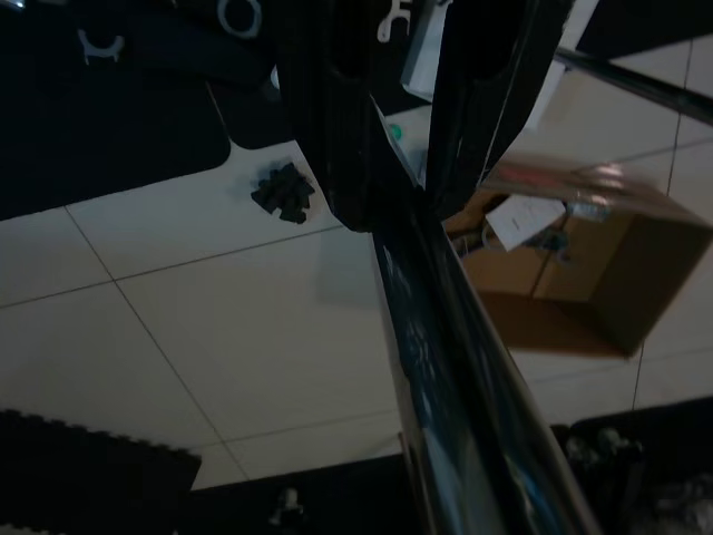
The estimated depth of the surface at (x=252, y=152) from the camera is 681 millimeters.
Of the surface at (x=106, y=438) and the surface at (x=273, y=174), the one nearer the lens is the surface at (x=273, y=174).
The camera sees the surface at (x=247, y=185) at a depth of 710 millimeters.
The surface at (x=31, y=210) appears at a camera distance of 719 millimeters.
The estimated depth of the surface at (x=188, y=94) from the camera is 633 millimeters.
